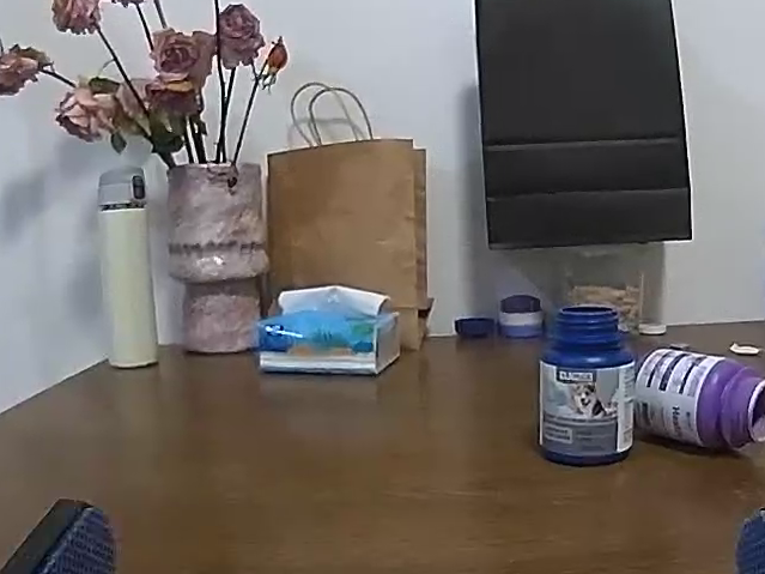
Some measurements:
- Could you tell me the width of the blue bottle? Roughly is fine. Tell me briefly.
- Looks like 0.06 m.
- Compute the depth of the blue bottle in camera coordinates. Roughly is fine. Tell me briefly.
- Close to 0.45 m.
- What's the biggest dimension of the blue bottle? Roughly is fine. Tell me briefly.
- Estimated 0.10 m.
